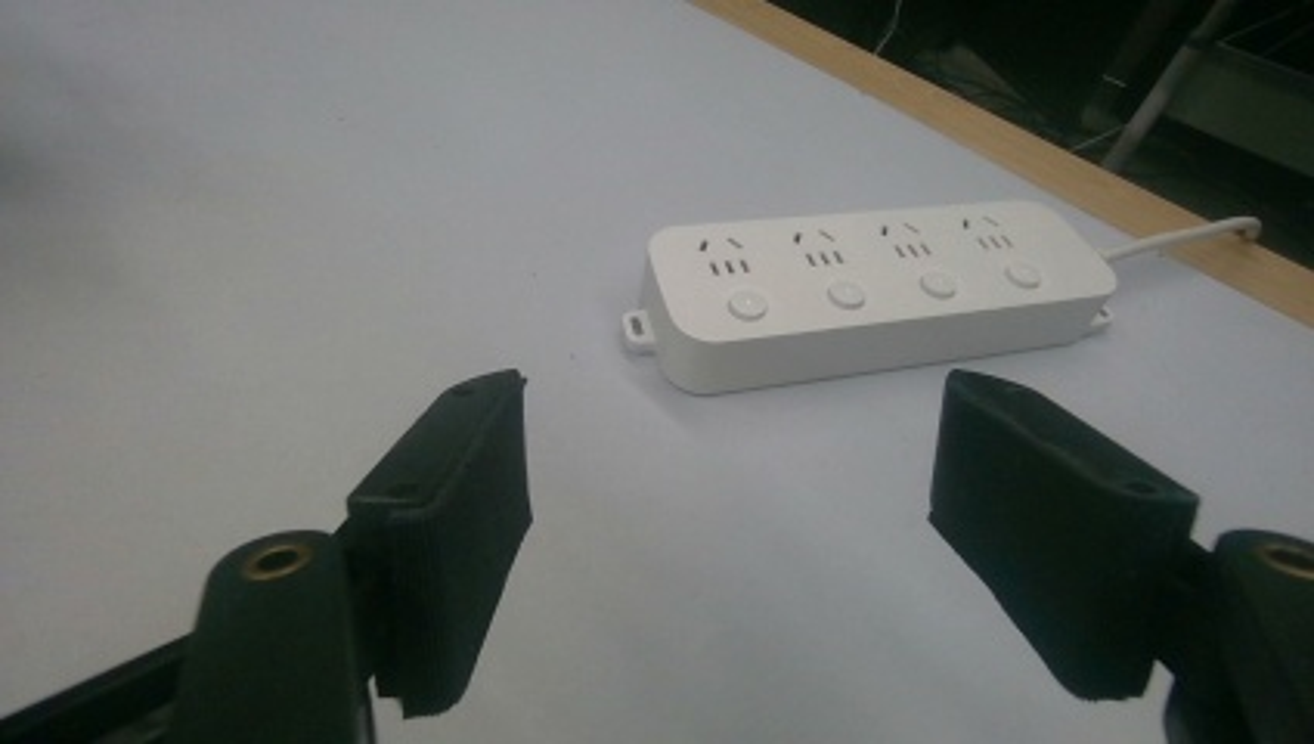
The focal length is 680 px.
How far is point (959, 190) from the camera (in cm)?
37.9
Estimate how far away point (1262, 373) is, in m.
0.31
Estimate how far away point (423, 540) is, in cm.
6.7
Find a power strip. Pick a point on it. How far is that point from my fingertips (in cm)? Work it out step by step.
Where the fingertips would meet: pixel (709, 411), depth ≈ 11.2 cm
Power strip: pixel (810, 299), depth ≈ 26.2 cm
Forward = object depth − fingertip depth = 26.2 − 11.2 = 15.0 cm
Right of the fingertips ≈ 5.1 cm
Down from the fingertips ≈ -3.5 cm
Straight-line distance = √(forward² + right² + down²) = √(15.0² + 5.1² + (-3.5)²) = 16.2 cm
